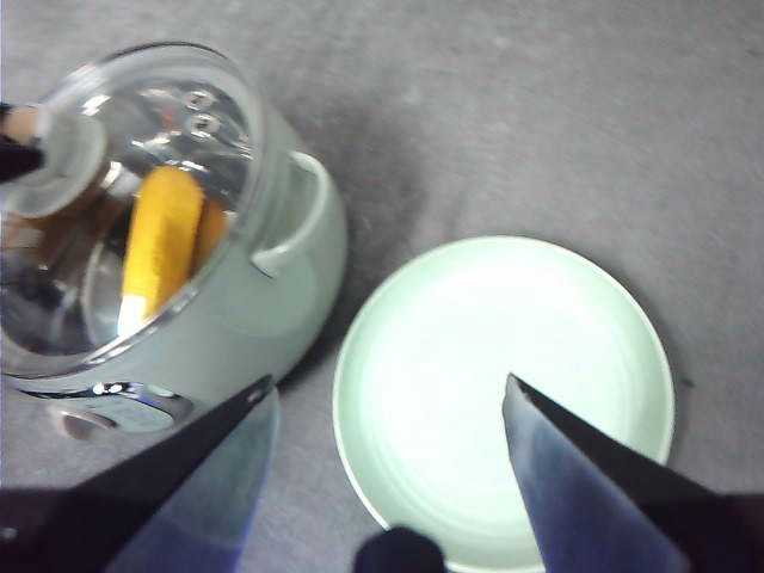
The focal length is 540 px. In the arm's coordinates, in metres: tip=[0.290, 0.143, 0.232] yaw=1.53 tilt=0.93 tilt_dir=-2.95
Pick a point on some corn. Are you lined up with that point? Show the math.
Corn: at (165, 246)
Going straight down, the gripper lands at: (494, 511)
Error right in the picture: about -0.207 m
Error up in the picture: about 0.169 m
Picture right, in the arm's axes = (cos(yaw), sin(yaw)) = (cos(1.53), sin(1.53)) = (0.041, 0.999)
Picture up, in the arm's axes = (-sin(yaw), cos(yaw)) = (-0.999, 0.041)
Move = error right * picture right + error up * picture up = -0.207 * (0.041, 0.999) + 0.169 * (-0.999, 0.041) = (-0.177, -0.200) m
Target = tip + move = (0.290, 0.143) + (-0.177, -0.200) = (0.113, -0.057) m
Distance to move = sqrt((-0.177)^2 + (-0.200)^2) = 0.267 m
Lined up (within 0.02 m)? 0.267 >= 0.02, so no
